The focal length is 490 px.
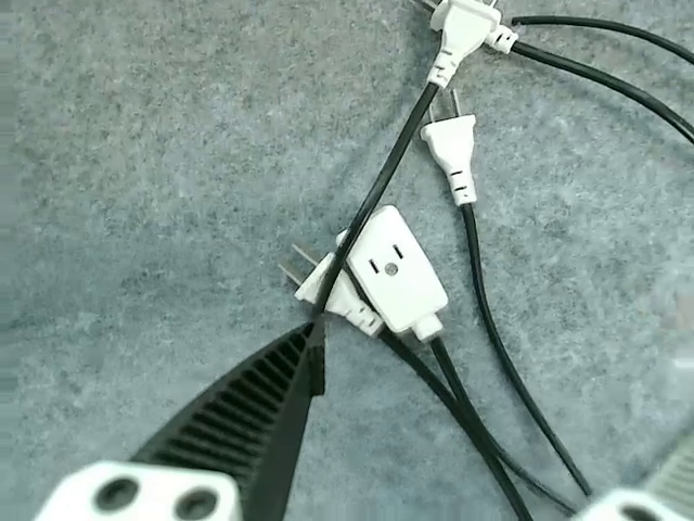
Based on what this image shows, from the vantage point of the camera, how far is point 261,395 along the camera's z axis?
102 millimetres

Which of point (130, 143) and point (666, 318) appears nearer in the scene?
point (666, 318)

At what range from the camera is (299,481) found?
21.6cm

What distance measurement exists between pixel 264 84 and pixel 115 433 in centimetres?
17.7

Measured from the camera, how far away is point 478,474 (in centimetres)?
21.3

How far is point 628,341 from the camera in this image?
0.21 metres

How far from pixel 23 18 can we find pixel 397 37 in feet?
0.63

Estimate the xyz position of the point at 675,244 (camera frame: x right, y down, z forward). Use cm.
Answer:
(14.6, -0.7, 21.8)

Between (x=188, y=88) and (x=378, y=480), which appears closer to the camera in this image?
(x=378, y=480)

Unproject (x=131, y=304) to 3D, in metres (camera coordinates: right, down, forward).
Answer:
(-0.101, 0.021, 0.230)

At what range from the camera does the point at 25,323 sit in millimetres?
232

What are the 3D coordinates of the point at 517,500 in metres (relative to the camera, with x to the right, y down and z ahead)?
(0.071, 0.100, 0.205)

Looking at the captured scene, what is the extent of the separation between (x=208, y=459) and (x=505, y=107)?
0.20m

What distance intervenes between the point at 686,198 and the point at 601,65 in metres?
0.07

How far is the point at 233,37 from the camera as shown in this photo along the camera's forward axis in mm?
242

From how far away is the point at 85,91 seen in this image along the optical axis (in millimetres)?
243

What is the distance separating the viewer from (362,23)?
0.24 meters

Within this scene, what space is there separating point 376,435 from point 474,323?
2.59 inches

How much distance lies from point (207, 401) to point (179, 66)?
0.647 ft

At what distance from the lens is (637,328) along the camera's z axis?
216mm
